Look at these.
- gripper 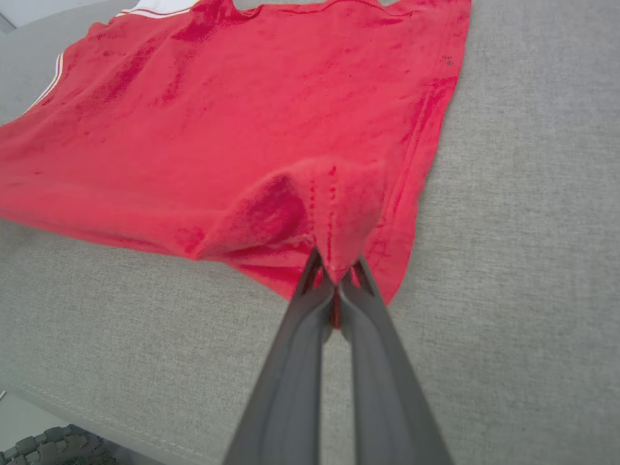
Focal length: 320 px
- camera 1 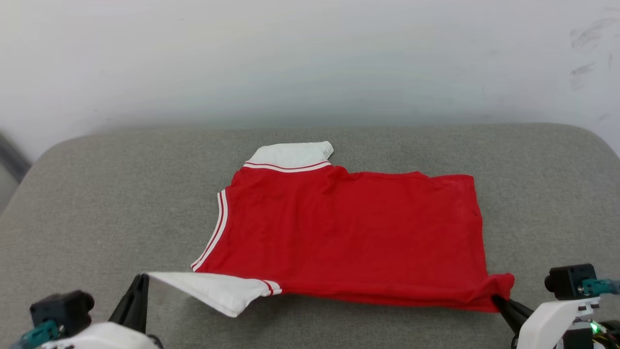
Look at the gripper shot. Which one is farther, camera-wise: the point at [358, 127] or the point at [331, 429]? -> The point at [358, 127] is the farther one.
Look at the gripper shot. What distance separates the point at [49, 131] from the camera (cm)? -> I'd say 29.2 cm.
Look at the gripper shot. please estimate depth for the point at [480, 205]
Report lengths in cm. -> Roughly 17.5 cm.
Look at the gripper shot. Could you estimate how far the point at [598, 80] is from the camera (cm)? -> Maybe 18.7 cm.
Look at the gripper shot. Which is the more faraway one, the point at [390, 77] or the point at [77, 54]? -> It would be the point at [77, 54].
